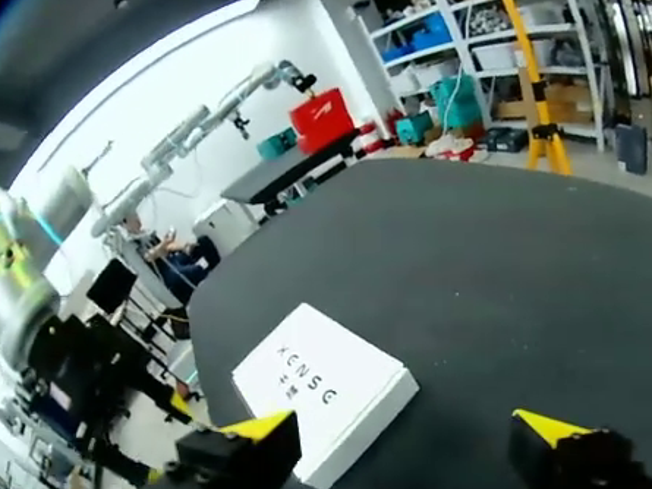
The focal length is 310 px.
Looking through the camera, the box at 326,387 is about 0.28 m away.
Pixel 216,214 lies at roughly 2.85 m from the camera.
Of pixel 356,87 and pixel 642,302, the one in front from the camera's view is pixel 642,302.
